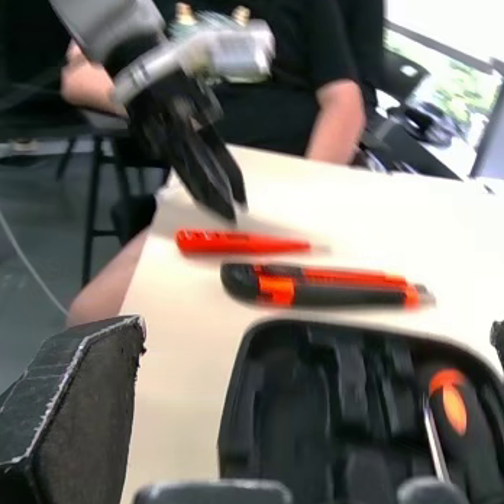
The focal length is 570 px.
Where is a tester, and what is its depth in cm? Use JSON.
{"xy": [239, 241], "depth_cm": 41.6}
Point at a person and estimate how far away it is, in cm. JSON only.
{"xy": [304, 29], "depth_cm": 97.4}
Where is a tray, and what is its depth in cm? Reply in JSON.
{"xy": [325, 410], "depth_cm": 28.5}
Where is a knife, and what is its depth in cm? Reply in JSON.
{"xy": [319, 283], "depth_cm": 38.3}
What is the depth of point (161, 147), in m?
0.396
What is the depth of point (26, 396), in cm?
6.5
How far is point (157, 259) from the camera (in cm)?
39.2
